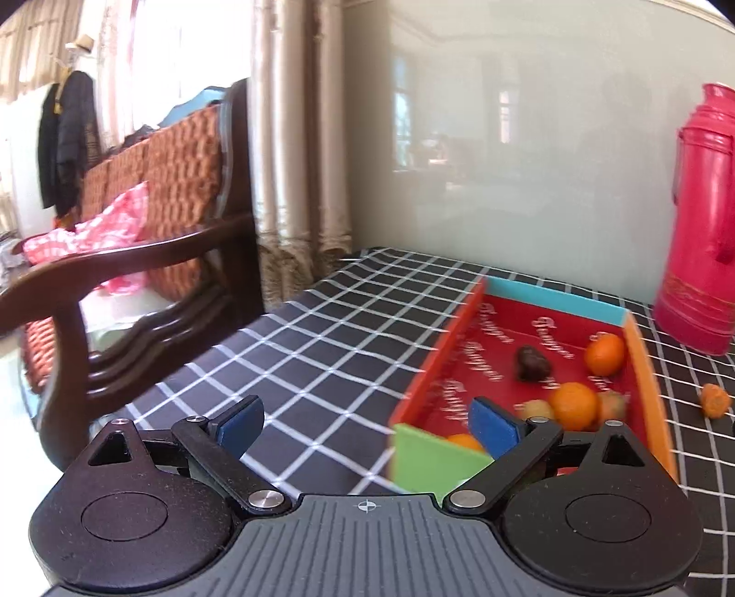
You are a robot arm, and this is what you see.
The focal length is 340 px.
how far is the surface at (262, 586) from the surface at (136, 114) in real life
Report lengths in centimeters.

183.0 cm

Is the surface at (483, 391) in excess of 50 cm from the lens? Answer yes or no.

no

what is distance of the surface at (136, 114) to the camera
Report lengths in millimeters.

1133 mm

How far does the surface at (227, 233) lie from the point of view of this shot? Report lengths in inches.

24.1 in

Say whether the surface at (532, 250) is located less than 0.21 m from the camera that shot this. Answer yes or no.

no

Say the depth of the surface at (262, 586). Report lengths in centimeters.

3.7 cm

